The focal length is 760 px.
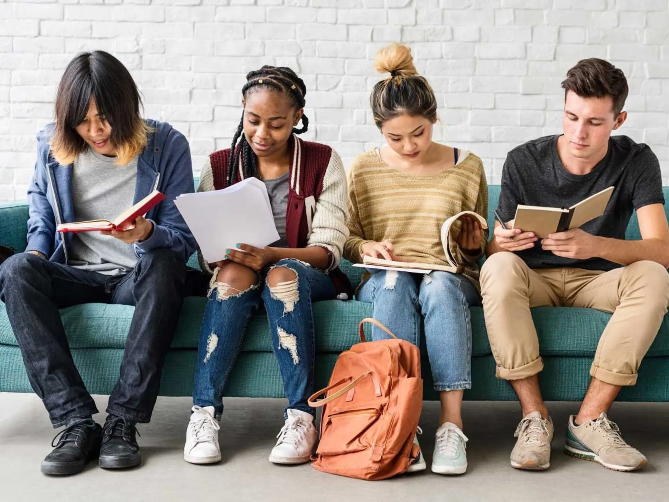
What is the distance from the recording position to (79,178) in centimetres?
220

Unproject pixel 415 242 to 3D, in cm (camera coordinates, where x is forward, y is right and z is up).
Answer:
(223, 24, 3)

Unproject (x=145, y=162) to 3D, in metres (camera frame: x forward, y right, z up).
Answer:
(2.19, -0.54, 0.25)

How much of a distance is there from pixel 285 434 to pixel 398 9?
191cm

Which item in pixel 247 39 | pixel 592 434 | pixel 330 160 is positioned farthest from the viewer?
pixel 247 39

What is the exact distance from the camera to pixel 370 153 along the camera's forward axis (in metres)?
2.35

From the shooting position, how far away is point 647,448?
2033 mm

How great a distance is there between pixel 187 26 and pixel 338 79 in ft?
2.14

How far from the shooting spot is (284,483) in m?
1.78

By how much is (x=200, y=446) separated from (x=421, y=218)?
2.96 feet

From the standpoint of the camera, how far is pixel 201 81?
10.2 ft

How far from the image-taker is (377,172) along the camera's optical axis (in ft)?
7.57

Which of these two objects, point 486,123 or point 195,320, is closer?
point 195,320

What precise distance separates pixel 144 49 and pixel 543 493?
2.33 meters

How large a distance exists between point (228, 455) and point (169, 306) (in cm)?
42

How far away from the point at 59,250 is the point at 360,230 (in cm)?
88

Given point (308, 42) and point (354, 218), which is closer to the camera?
point (354, 218)

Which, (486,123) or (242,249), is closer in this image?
(242,249)

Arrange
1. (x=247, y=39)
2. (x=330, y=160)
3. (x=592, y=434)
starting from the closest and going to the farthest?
(x=592, y=434), (x=330, y=160), (x=247, y=39)

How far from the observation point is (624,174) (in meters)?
2.13

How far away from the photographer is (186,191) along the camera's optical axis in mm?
2203

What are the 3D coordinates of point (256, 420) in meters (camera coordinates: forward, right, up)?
(2.37, -0.24, -0.53)

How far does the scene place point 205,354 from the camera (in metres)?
1.97
